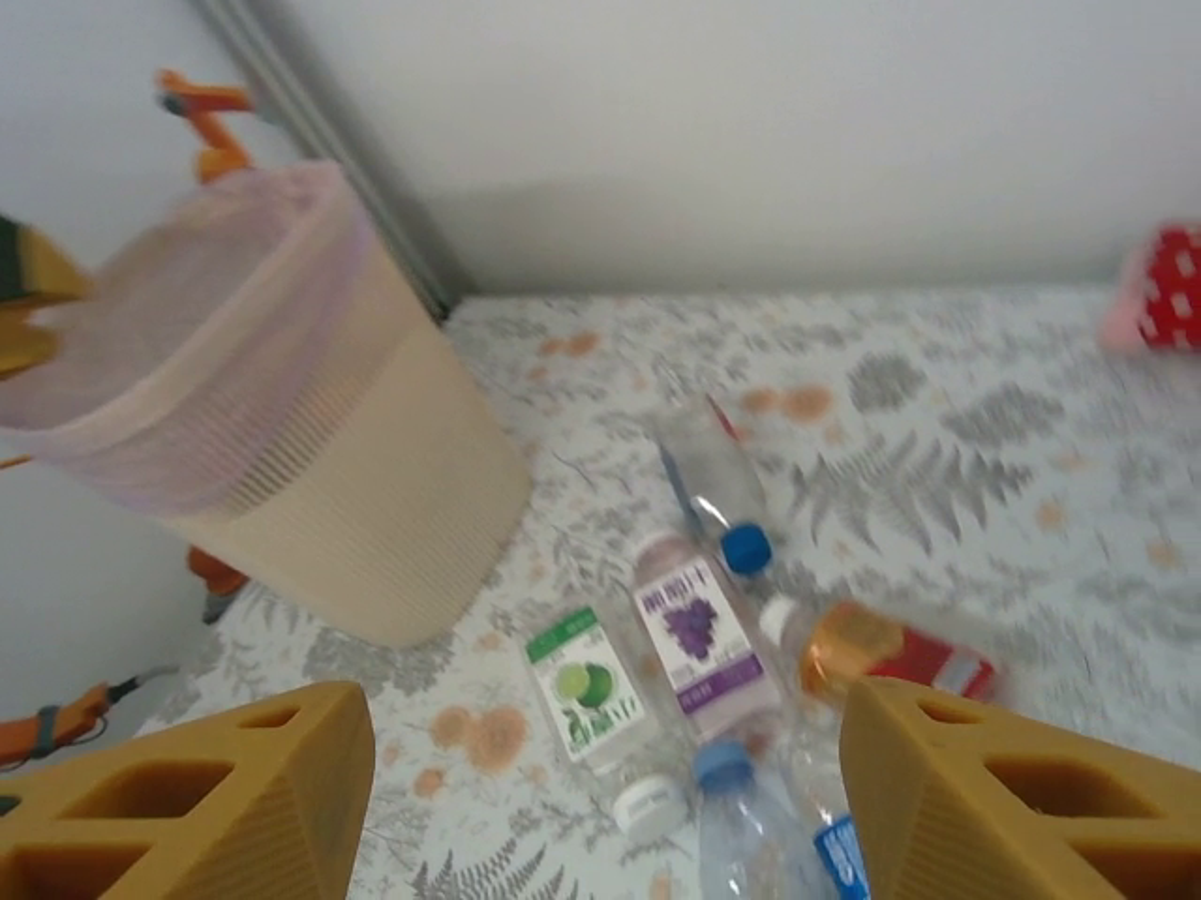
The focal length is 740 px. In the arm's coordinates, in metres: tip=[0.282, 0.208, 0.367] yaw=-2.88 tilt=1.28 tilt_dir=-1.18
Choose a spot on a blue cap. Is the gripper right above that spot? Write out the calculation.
Blue cap: pixel (744, 544)
Spot straight below the gripper: below the picture
Gap right in the picture ≈ -0.031 m
Gap up in the picture ≈ 0.256 m
Picture right, in the arm's axes = (cos(yaw), sin(yaw)) = (cos(-2.88), sin(-2.88)) = (-0.966, -0.259)
Picture up, in the arm's axes = (-sin(yaw), cos(yaw)) = (0.259, -0.966)
Move = gap right × picture right + gap up × picture up = -0.031 × (-0.966, -0.259) + 0.256 × (0.259, -0.966) = (0.096, -0.239) m
Target = tip + move = (0.282, 0.208) + (0.096, -0.239) = (0.378, -0.031) m
Length of the move = √(0.096² + (-0.239)²) = 0.258 m
Lined up (within 0.02 m)? 0.258 ≥ 0.02, so no
